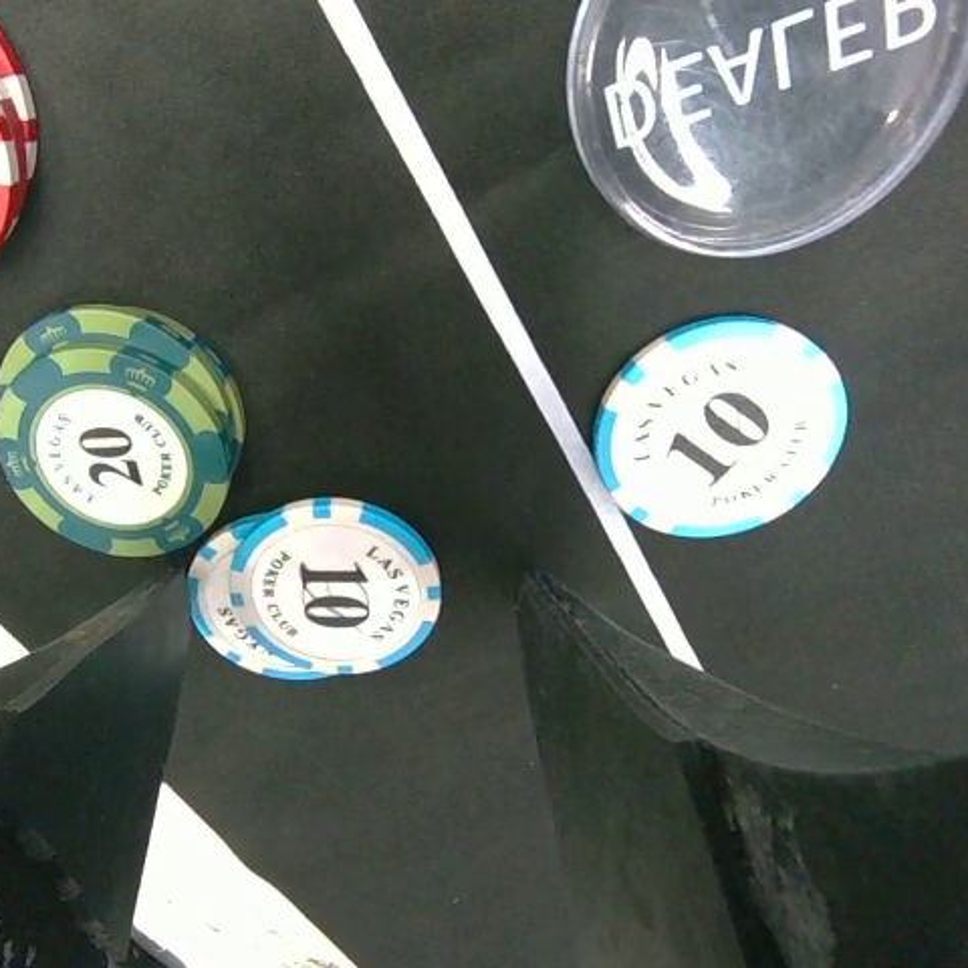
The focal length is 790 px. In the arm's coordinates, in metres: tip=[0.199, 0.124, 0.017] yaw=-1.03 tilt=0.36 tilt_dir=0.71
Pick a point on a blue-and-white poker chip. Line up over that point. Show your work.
Blue-and-white poker chip: at (722, 422)
Where the gripper would land: (350, 593)
Error right in the picture ≈ 0.062 m
Error up in the picture ≈ 0.035 m
Picture right, in the arm's axes = (cos(yaw), sin(yaw)) = (cos(-1.03), sin(-1.03)) = (0.515, -0.857)
Picture up, in the arm's axes = (-sin(yaw), cos(yaw)) = (0.857, 0.515)
Move = error right · picture right + error up · picture up = 0.062 · (0.515, -0.857) + 0.035 · (0.857, 0.515) = (0.062, -0.035) m
Target = tip + move = (0.199, 0.124) + (0.062, -0.035) = (0.261, 0.089) m
Length of the move = √(0.062² + (-0.035)²) = 0.071 m
Lined up to begin with (within 0.02 m)? 0.071 ≥ 0.02, so no
